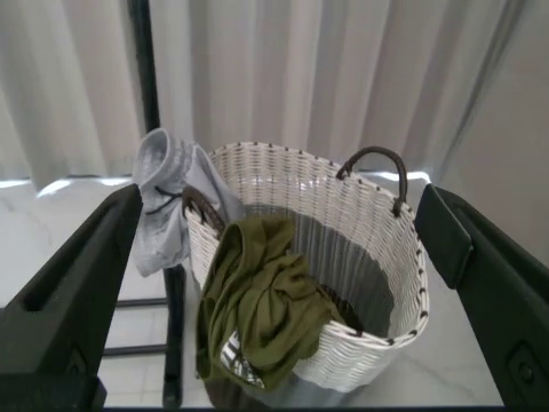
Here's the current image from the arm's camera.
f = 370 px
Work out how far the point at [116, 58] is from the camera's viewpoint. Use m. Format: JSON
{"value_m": 1.186}

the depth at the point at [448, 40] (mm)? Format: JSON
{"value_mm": 1262}

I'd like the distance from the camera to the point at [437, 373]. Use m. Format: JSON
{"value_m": 0.866}

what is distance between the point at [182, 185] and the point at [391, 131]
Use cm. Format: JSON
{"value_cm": 110.9}

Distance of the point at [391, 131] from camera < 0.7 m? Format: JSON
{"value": false}

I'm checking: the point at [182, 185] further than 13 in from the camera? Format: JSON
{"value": true}

